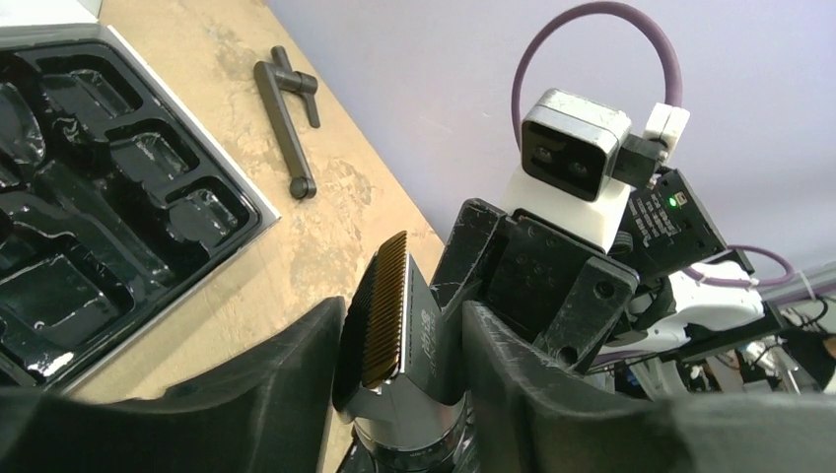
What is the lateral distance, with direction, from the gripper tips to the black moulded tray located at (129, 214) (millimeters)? 206 millimeters left
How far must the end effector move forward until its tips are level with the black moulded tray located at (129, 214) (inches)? 5.4 inches
